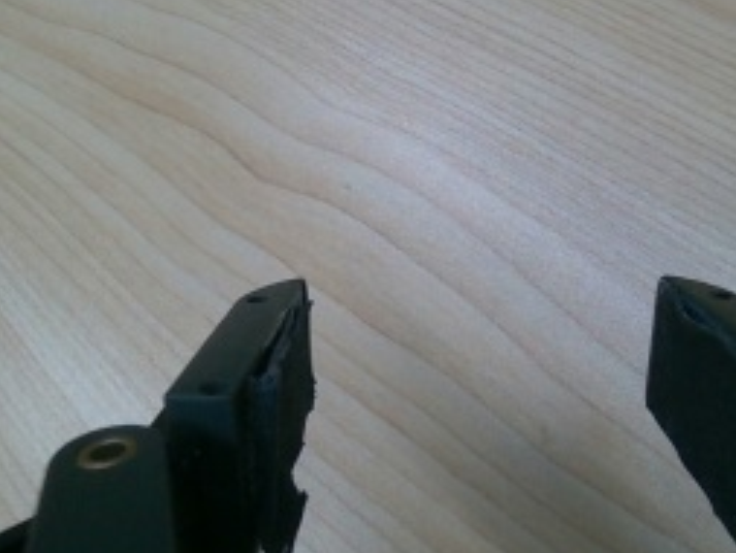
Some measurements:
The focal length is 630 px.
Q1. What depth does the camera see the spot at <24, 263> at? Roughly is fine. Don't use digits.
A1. Seventeen centimetres.

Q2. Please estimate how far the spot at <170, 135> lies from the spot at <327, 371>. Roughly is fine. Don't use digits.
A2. Eight centimetres.

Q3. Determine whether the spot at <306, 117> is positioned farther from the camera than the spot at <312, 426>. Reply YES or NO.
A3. YES.

